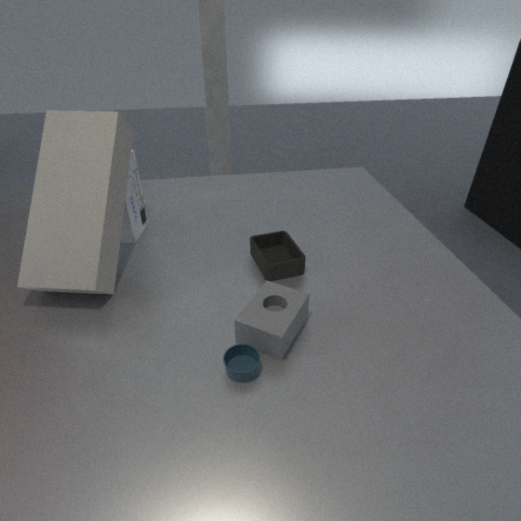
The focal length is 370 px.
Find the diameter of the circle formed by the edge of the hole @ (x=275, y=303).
About 2.7 cm.
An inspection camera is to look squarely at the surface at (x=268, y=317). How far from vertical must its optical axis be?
About 0°.
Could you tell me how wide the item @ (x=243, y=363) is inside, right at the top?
About 3.4 cm.
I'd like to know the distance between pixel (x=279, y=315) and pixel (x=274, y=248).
About 17.8 cm.
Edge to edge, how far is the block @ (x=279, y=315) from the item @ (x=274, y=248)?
About 4.1 cm.
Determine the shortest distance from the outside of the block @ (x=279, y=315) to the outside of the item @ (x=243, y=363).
About 0.8 cm.
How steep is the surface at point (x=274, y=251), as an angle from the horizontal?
About 1°.
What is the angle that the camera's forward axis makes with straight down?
About 55°.
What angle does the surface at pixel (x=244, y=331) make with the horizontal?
About 90°.
